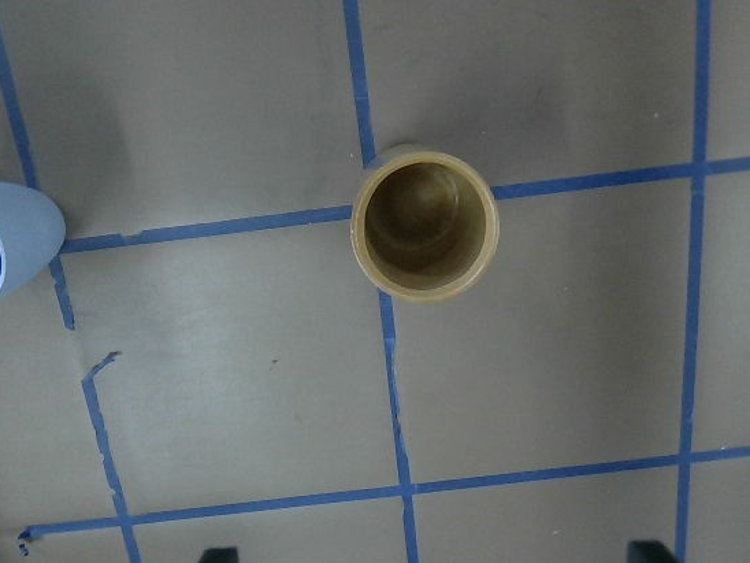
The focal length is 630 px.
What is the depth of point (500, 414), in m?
0.524
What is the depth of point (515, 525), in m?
0.557
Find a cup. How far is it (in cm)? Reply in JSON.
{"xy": [426, 211], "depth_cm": 46.2}
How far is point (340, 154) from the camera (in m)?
0.458
